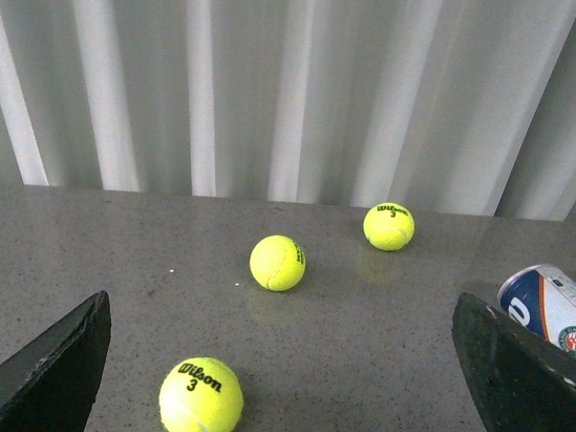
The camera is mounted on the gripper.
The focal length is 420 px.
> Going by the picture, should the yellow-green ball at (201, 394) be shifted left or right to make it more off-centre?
left
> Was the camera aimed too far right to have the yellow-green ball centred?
yes
